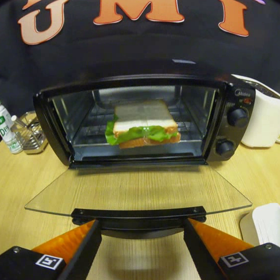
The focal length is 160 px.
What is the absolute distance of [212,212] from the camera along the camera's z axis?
22.4 cm

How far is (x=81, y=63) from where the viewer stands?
0.57 m

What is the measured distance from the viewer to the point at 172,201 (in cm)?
24.8

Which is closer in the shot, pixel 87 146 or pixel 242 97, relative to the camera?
pixel 242 97

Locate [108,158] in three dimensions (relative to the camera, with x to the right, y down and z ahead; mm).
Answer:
(-56, 37, 283)

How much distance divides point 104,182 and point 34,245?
0.658ft

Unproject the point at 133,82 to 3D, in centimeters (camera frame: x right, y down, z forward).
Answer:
(-0.9, -8.0, 18.6)

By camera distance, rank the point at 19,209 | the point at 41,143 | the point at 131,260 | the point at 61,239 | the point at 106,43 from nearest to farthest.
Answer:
the point at 61,239 → the point at 131,260 → the point at 19,209 → the point at 41,143 → the point at 106,43

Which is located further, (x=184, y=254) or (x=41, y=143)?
(x=41, y=143)

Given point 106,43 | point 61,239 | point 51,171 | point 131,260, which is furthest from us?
point 106,43

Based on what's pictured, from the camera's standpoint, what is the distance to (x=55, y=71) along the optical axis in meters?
0.59

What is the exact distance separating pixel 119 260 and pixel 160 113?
267 millimetres

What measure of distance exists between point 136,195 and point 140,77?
0.691ft

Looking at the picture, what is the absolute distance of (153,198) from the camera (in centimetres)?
25.5

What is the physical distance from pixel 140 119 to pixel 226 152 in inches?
6.19

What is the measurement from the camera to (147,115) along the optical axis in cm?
24.5

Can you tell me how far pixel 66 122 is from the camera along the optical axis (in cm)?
24.7

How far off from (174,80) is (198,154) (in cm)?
16.1

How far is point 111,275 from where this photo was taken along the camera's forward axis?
14.5 centimetres

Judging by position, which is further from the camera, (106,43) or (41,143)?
(106,43)

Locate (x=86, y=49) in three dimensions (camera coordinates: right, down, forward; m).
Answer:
(-0.212, -0.429, 0.525)

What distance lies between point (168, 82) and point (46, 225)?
321 millimetres

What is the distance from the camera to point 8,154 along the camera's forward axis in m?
0.37
